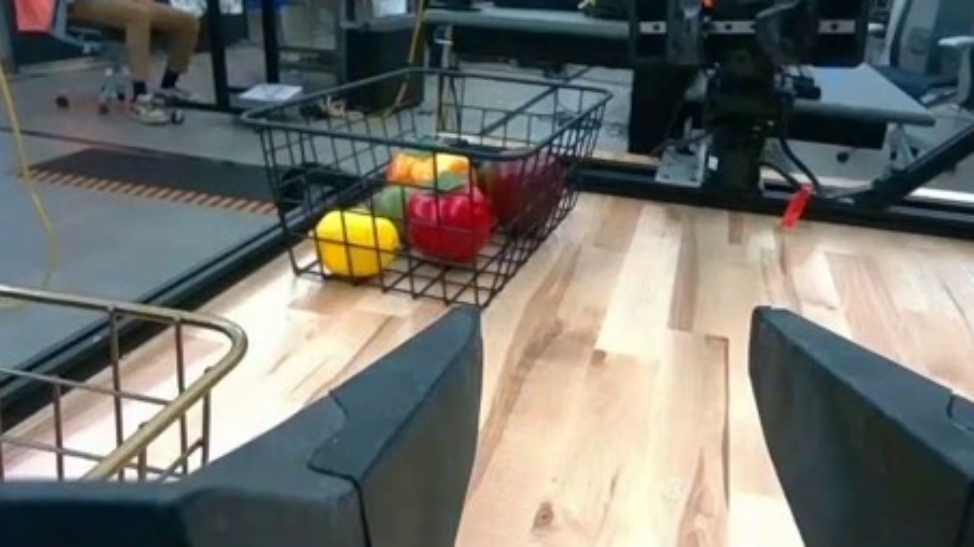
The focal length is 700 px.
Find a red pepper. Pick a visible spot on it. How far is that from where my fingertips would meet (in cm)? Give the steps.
Where the fingertips would meet: pixel (620, 335), depth ≈ 11.0 cm
Red pepper: pixel (451, 218), depth ≈ 54.6 cm
Ahead = object depth - fingertip depth = 54.6 - 11.0 = 43.6 cm
Right of the fingertips ≈ -9.2 cm
Down from the fingertips ≈ -1.5 cm
Distance = √(ahead² + right² + down²) = √(43.6² + (-9.2)² + (-1.5)²) = 44.6 cm
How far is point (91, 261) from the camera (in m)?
2.464
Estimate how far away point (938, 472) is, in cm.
6.2
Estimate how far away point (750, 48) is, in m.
0.566
